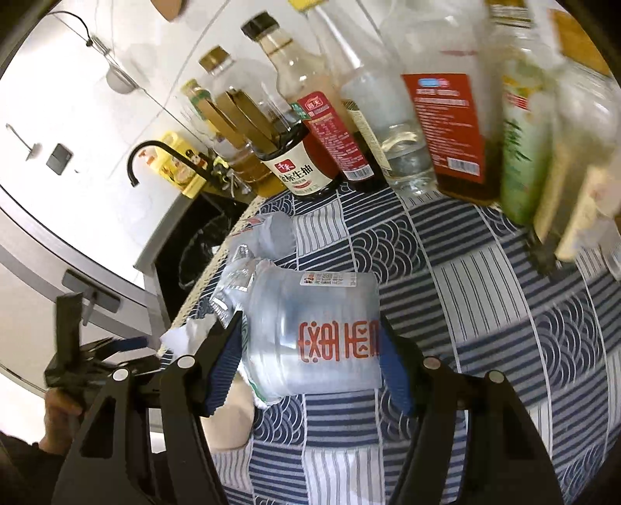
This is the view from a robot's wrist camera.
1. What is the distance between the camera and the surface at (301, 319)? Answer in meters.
0.111
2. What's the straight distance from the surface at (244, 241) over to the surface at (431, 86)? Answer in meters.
0.257
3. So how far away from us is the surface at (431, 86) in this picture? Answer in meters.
0.133
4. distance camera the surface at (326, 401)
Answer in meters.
0.185
